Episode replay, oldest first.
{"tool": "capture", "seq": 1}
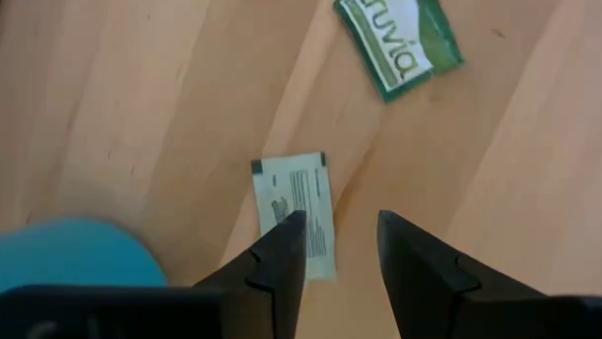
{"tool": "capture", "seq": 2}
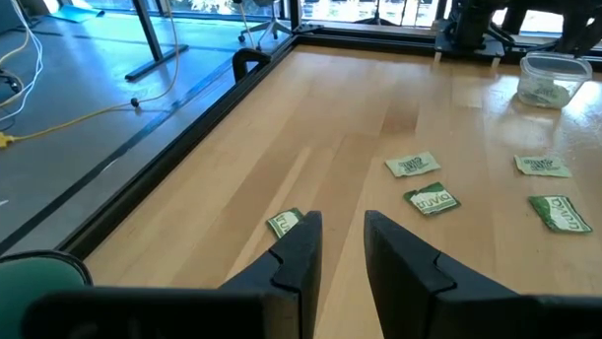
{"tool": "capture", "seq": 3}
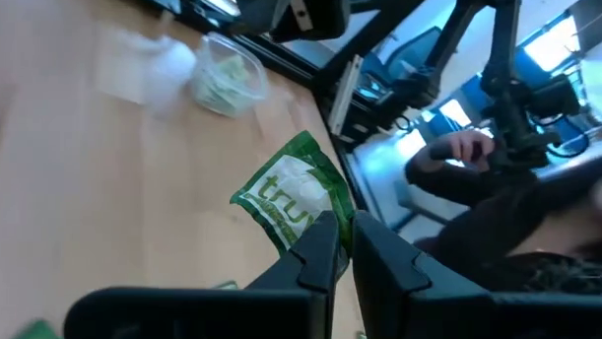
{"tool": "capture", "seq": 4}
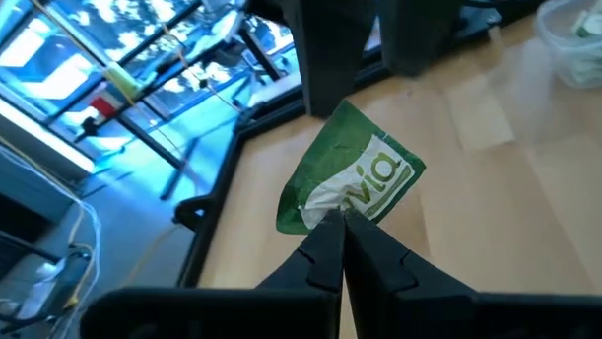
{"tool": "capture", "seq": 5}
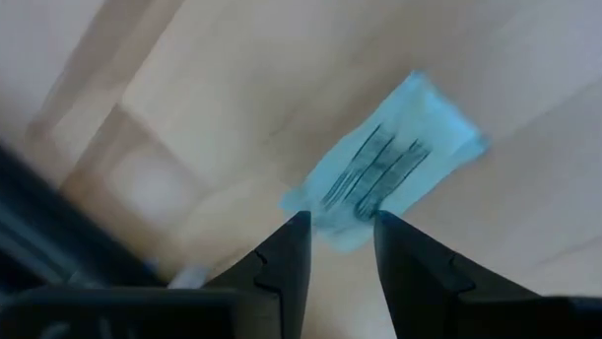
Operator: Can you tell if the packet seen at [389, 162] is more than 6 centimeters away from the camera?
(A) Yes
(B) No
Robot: (A) Yes
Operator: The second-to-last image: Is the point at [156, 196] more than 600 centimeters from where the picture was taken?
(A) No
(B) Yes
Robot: (A) No
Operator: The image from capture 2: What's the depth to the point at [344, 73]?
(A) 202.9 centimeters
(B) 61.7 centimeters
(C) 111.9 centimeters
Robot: (B) 61.7 centimeters
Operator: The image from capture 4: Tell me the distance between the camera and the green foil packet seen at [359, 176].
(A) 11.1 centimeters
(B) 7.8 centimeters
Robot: (A) 11.1 centimeters
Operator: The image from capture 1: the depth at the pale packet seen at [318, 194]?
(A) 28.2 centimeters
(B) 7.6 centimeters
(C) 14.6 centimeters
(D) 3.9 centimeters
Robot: (C) 14.6 centimeters
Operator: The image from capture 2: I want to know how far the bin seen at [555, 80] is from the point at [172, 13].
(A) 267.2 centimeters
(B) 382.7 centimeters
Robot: (B) 382.7 centimeters
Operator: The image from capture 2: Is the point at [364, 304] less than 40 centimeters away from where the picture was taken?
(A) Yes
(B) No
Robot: (A) Yes
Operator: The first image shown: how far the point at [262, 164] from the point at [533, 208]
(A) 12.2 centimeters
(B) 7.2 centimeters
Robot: (A) 12.2 centimeters
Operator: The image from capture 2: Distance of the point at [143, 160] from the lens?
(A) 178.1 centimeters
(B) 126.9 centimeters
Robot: (A) 178.1 centimeters
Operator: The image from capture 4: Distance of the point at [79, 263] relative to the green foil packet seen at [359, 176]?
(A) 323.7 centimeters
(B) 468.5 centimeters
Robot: (A) 323.7 centimeters
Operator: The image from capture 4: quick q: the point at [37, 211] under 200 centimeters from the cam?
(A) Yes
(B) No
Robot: (B) No
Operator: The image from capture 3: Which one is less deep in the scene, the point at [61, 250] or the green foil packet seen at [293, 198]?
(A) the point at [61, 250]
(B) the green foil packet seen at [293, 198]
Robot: (B) the green foil packet seen at [293, 198]
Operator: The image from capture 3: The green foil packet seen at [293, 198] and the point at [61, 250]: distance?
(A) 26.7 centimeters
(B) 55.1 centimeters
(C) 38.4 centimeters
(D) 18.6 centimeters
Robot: (D) 18.6 centimeters
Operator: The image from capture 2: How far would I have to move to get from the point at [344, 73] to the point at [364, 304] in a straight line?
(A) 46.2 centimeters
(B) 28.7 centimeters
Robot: (A) 46.2 centimeters
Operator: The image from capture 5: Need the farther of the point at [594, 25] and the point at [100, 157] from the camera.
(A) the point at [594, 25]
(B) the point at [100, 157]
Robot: (B) the point at [100, 157]
